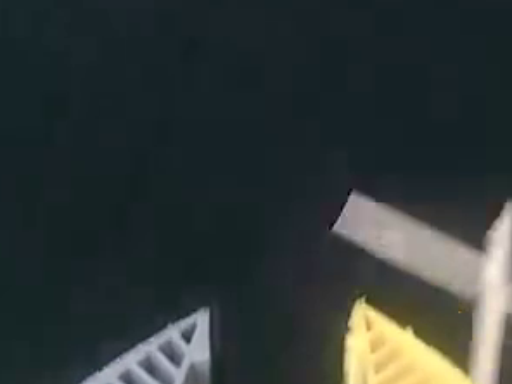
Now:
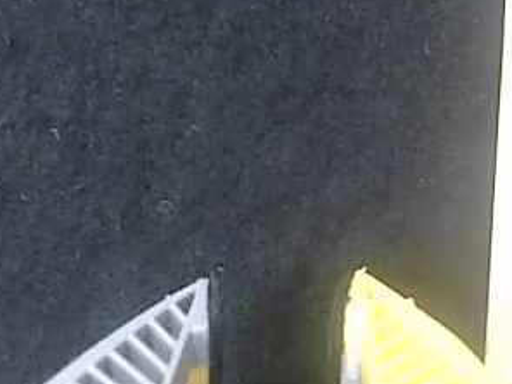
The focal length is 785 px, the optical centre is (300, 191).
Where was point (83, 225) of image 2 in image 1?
out of view
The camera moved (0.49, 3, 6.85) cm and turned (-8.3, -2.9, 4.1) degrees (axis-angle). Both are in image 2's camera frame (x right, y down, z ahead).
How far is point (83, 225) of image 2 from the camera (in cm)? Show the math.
In image 1: out of view, so can't triangulate
Depth by eye ≈ 15.0 cm
